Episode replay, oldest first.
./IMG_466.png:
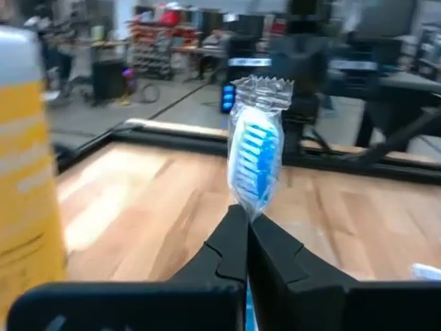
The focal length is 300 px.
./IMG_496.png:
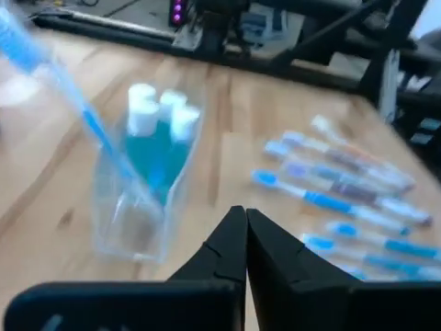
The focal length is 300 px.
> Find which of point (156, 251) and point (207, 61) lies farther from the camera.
point (207, 61)
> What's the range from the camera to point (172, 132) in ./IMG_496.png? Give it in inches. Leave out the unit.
11.5
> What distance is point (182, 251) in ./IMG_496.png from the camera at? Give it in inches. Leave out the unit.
11.6
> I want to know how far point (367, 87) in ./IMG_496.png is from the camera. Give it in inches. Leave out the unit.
26.5
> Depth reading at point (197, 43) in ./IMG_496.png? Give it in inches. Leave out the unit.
25.9
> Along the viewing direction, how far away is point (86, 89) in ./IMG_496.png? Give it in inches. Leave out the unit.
19.6
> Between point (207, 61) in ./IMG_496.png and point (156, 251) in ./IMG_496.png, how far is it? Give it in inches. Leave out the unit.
20.2
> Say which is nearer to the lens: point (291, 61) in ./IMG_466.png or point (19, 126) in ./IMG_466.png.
point (19, 126) in ./IMG_466.png
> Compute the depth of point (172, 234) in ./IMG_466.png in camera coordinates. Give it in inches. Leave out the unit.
15.0
